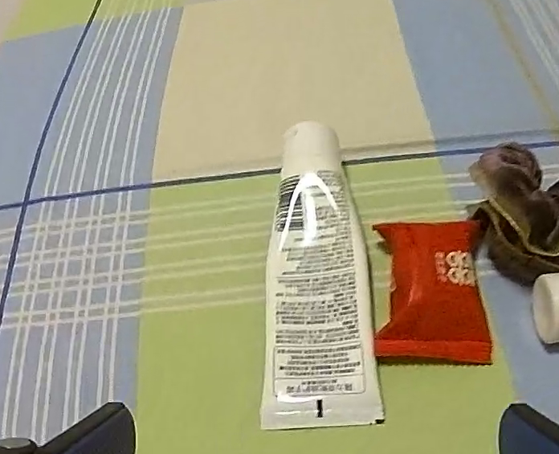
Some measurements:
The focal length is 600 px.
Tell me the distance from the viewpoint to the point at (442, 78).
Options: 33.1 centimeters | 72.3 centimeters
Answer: 33.1 centimeters
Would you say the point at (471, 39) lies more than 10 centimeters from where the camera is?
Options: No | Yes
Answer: Yes
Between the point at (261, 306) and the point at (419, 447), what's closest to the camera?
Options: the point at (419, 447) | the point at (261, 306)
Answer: the point at (419, 447)
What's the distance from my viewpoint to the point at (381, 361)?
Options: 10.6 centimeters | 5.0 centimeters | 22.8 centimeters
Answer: 22.8 centimeters
